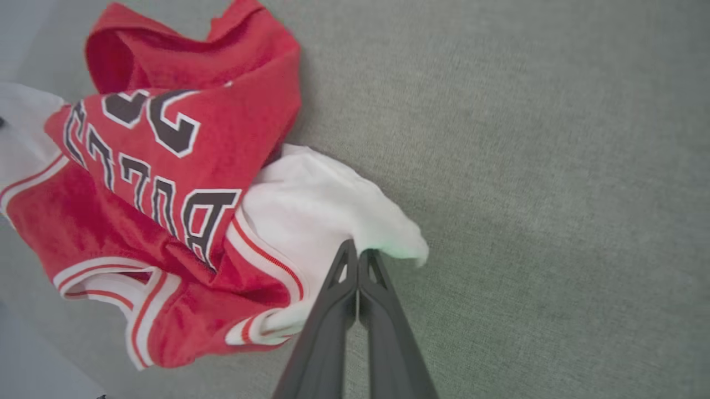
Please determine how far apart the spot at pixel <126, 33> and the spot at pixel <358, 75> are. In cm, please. about 15.0 centimeters
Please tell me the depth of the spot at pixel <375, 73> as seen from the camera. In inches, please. about 7.9 inches
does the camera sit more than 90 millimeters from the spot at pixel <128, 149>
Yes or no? yes
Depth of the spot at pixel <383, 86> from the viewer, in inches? about 7.8 inches
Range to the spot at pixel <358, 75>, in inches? about 8.0 inches
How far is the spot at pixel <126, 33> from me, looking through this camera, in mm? about 161 millimeters
